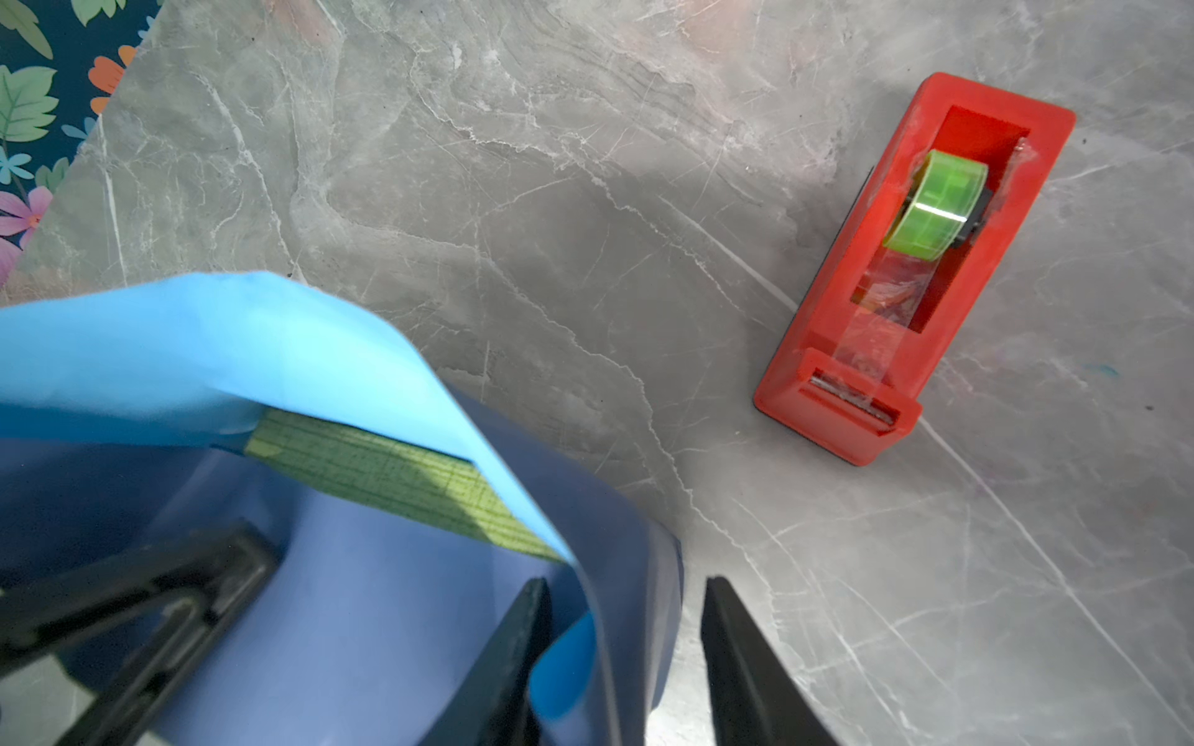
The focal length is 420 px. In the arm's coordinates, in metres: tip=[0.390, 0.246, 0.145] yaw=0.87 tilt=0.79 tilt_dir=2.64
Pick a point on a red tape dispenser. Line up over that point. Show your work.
Red tape dispenser: pixel (918, 271)
Spot straight below the gripper: (671, 544)
Gap right in the image ~ 0.110 m
Gap up in the image ~ 0.102 m
Image right, in the arm's axes = (cos(yaw), sin(yaw)) = (cos(0.87), sin(0.87)) = (0.645, 0.764)
Image up, in the arm's axes = (-sin(yaw), cos(yaw)) = (-0.764, 0.645)
Move = gap right * image right + gap up * image up = 0.110 * (0.645, 0.764) + 0.102 * (-0.764, 0.645) = (-0.007, 0.150) m
New position = tip + move = (0.390, 0.246) + (-0.007, 0.150) = (0.383, 0.396) m
Length of the move = sqrt((-0.007)**2 + 0.150**2) = 0.150 m
Lined up to begin with (within 0.02 m)? 0.150 >= 0.02, so no
